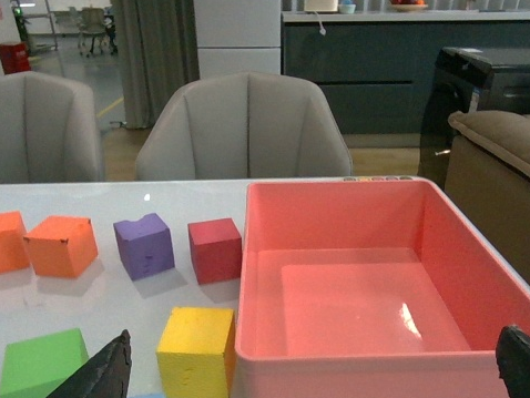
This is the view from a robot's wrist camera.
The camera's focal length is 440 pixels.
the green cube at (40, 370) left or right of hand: Left.
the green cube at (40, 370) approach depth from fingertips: 7.2 inches.
